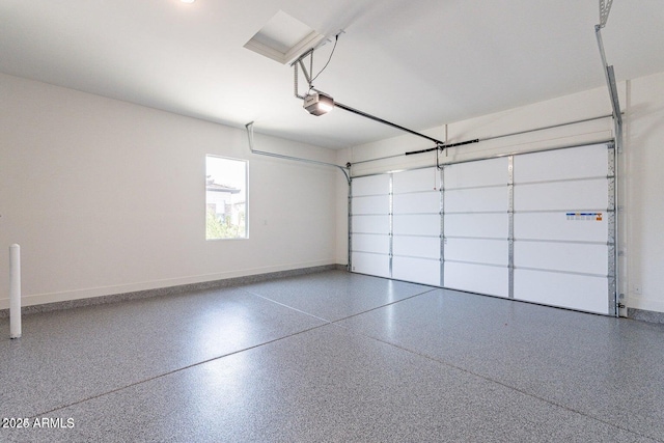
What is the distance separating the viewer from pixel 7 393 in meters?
2.00

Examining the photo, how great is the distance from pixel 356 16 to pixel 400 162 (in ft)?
12.8

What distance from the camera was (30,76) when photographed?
12.0 ft

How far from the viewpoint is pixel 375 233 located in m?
6.67

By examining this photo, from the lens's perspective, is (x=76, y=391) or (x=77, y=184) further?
(x=77, y=184)

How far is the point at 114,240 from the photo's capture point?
4.35 metres

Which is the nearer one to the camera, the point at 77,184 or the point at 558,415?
the point at 558,415

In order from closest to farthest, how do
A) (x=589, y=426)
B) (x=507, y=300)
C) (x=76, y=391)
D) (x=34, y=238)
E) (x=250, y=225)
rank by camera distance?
1. (x=589, y=426)
2. (x=76, y=391)
3. (x=34, y=238)
4. (x=507, y=300)
5. (x=250, y=225)

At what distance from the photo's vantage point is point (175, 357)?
2598mm

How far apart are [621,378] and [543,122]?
3560 mm

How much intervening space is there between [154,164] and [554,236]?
631cm

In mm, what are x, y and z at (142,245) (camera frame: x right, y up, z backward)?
(-3007, -379, -4602)

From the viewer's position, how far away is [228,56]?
318 cm

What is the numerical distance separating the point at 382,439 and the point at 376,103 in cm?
413

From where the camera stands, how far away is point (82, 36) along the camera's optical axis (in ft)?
9.30

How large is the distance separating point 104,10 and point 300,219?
477 cm

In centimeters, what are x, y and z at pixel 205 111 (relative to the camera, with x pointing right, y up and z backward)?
(-209, 183, -481)

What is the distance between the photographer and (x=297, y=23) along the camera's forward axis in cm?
275

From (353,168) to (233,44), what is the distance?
4553 millimetres

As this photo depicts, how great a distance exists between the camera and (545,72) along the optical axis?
11.4 feet

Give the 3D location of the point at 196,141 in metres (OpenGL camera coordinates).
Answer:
(-2.43, 1.43, -5.19)

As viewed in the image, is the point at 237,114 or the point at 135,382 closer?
the point at 135,382

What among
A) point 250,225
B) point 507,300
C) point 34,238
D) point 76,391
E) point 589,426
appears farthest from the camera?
point 250,225
